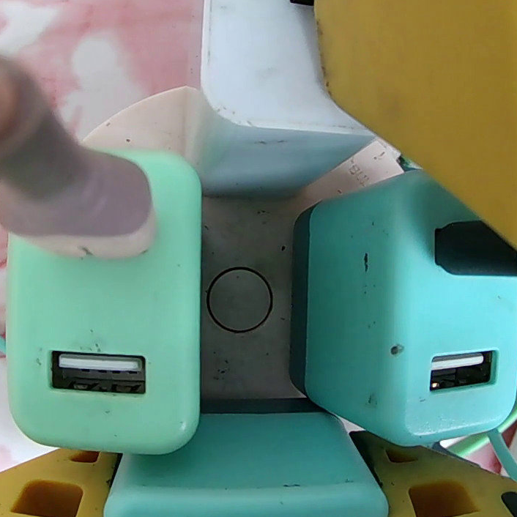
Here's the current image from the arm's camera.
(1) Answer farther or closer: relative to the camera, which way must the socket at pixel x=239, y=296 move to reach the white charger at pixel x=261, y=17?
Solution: closer
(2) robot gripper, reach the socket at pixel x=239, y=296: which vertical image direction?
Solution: up
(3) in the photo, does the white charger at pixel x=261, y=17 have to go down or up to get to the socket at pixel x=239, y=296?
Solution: down
